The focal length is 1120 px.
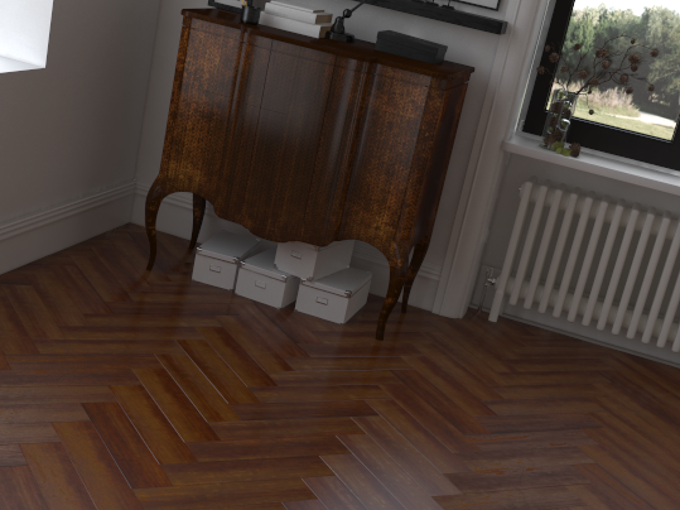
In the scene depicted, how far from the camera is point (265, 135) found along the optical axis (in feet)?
15.9

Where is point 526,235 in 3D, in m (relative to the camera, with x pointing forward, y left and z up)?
(5.72, -0.95, 0.10)

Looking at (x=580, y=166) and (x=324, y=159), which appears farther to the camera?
(x=580, y=166)

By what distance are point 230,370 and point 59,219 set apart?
1.35m

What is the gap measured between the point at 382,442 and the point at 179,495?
908 mm

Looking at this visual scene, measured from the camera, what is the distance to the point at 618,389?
5021 mm

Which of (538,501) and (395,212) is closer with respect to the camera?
(538,501)

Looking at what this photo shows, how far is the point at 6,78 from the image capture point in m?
4.49

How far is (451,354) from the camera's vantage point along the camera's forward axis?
501 cm

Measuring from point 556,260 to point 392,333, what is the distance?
0.93 meters

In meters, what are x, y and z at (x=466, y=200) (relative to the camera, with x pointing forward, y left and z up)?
(5.35, -0.60, 0.26)

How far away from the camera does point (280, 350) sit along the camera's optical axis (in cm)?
464

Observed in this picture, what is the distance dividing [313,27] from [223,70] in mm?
435

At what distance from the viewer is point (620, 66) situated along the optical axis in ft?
17.4

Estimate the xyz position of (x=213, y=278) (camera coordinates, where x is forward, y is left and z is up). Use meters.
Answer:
(5.23, 0.59, -0.11)

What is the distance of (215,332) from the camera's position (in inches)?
184

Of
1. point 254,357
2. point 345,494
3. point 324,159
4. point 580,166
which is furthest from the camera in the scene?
point 580,166

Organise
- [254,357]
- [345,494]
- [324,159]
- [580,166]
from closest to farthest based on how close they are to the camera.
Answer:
[345,494] → [254,357] → [324,159] → [580,166]

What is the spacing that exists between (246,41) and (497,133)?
1.26 metres

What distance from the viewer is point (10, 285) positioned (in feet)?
15.4

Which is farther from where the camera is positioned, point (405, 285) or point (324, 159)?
point (405, 285)

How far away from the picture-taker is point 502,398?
15.2ft

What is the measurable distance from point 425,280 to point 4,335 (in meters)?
2.14
